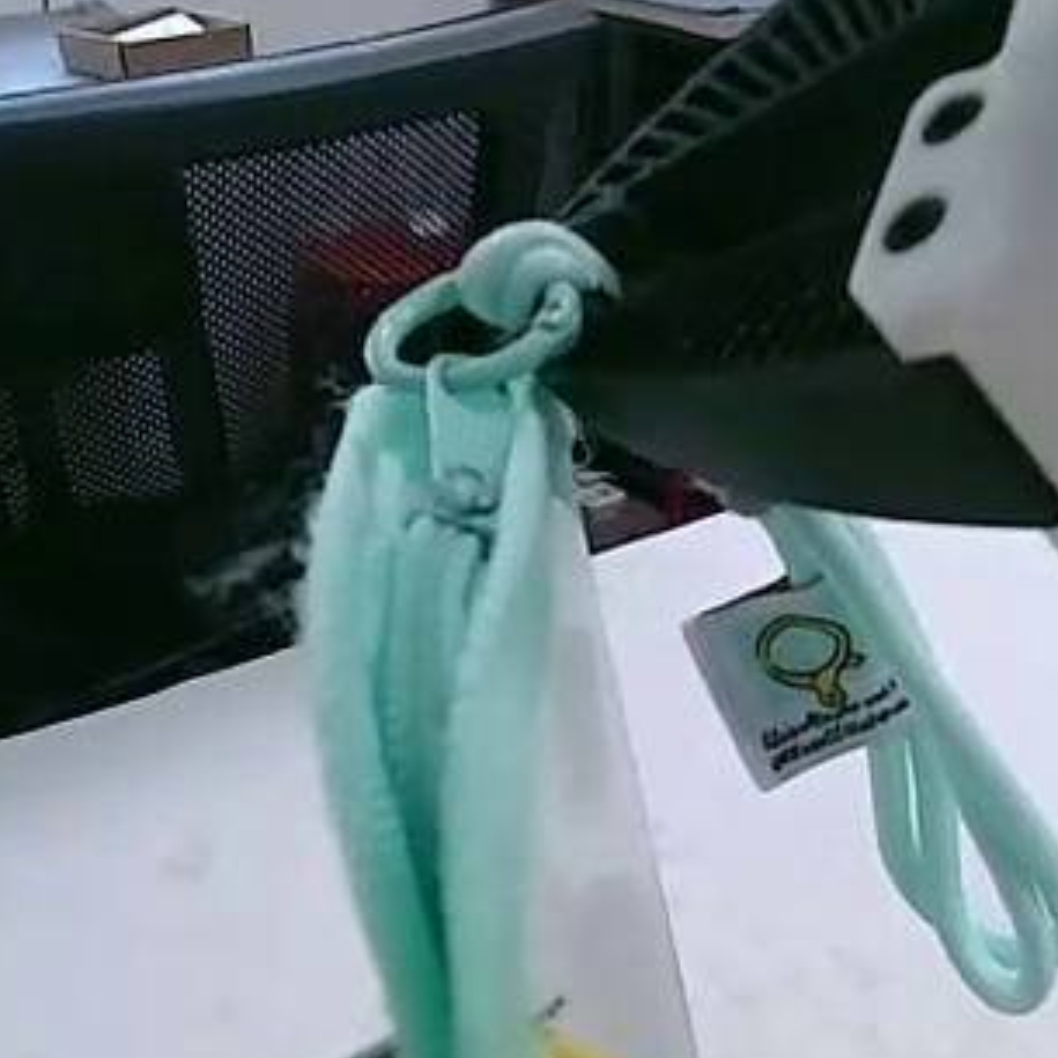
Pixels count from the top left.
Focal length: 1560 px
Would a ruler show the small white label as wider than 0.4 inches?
Yes.
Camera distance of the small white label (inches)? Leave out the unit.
8.1
